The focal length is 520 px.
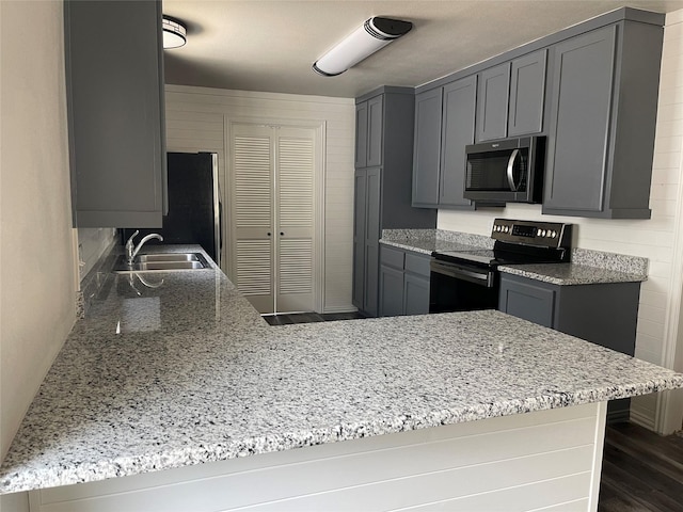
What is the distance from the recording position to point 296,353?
1.39m

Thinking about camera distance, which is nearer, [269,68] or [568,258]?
[568,258]

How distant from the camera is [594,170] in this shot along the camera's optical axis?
116 inches

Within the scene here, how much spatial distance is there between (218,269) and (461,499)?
214 cm

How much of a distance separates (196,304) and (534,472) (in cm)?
137

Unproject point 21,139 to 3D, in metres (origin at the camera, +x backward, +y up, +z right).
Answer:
(-0.97, 0.22, -0.60)

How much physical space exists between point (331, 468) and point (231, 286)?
1.48 meters

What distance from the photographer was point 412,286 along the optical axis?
448cm

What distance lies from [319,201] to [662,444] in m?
3.79

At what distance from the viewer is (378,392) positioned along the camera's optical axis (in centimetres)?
112

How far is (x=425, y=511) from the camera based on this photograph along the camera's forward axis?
1.27m

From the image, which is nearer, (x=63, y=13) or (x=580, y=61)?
(x=63, y=13)

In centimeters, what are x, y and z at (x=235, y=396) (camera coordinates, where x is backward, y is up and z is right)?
(-108, -29, -22)

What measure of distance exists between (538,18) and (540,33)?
29 cm

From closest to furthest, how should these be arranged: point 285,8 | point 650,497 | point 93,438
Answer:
point 93,438 → point 650,497 → point 285,8

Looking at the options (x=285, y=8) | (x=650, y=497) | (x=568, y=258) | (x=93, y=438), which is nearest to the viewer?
(x=93, y=438)

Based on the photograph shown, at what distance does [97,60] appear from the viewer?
5.06 feet

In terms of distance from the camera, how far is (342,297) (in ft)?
19.1

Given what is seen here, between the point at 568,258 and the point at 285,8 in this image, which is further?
the point at 568,258

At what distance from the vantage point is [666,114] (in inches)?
113

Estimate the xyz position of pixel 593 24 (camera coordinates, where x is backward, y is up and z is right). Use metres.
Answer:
(-2.94, 1.32, 1.43)

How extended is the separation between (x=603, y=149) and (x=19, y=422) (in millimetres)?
2959

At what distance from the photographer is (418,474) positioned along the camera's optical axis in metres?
1.26
